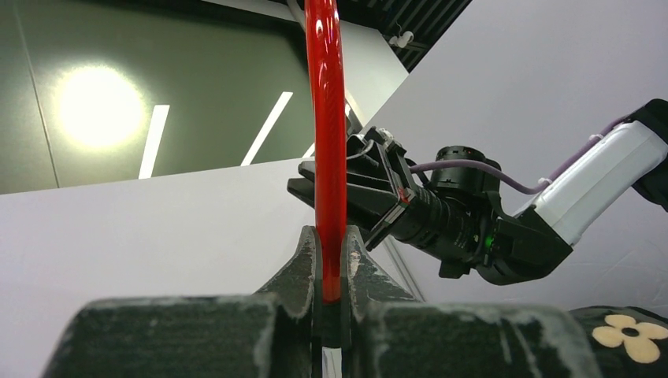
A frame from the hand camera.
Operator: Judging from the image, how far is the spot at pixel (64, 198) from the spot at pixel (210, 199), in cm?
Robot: 31.1 cm
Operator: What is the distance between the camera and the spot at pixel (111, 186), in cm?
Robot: 79.7 cm
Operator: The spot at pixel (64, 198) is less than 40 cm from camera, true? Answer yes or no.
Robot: No
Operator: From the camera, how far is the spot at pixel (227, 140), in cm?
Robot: 137.1 cm
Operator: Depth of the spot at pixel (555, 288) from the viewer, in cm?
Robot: 81.4 cm
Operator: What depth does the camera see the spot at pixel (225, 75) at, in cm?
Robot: 153.1 cm
